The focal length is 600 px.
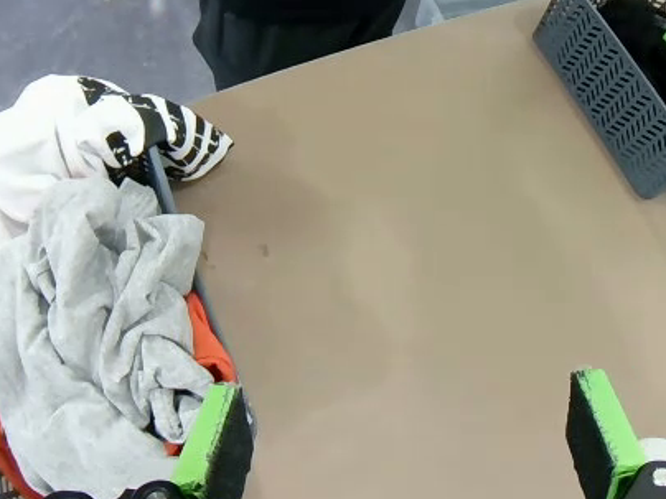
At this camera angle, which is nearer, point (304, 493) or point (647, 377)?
point (304, 493)

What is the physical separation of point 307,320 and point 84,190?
258 millimetres

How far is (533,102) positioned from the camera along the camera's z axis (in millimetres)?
699

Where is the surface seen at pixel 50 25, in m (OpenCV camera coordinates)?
(-0.905, -0.673, 1.634)

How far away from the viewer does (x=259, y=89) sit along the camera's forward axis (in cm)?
64.9

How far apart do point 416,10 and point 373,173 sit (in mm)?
1424

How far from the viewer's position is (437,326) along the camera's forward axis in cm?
58.9

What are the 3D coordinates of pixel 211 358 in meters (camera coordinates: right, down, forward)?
(-0.086, 0.077, 0.412)

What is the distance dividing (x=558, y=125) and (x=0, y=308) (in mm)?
637

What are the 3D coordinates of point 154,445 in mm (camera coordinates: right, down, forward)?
(-123, 133, 379)

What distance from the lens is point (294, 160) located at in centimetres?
62.7

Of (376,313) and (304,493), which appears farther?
(376,313)

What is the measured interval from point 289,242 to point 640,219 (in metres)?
0.429

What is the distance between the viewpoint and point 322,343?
56.9 centimetres

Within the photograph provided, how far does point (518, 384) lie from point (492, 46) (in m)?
0.427

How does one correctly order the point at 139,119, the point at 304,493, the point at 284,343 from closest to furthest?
the point at 139,119, the point at 304,493, the point at 284,343

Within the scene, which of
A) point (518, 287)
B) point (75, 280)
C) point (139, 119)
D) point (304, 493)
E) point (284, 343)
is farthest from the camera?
point (518, 287)

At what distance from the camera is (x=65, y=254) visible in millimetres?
371

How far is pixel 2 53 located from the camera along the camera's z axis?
157.8cm

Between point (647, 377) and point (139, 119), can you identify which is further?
point (647, 377)

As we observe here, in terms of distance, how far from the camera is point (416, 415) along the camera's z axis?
1.830 feet

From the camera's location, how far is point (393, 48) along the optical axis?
695mm

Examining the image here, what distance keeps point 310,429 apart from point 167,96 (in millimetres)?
1307
